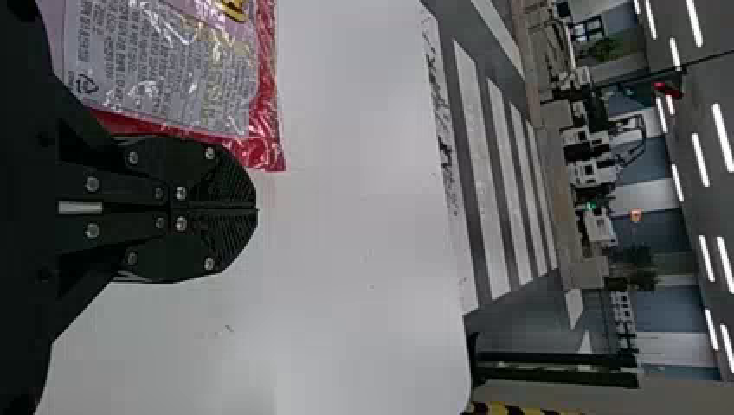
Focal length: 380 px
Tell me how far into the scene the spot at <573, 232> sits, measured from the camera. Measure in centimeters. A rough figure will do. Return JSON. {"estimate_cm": 667}
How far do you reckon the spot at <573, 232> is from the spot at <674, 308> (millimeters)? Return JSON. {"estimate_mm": 9048}
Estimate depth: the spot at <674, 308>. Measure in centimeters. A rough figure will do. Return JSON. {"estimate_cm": 1235}
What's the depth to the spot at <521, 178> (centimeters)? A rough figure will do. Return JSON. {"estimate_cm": 462}
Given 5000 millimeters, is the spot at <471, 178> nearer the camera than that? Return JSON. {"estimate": true}
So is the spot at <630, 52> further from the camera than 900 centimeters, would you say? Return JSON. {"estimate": true}
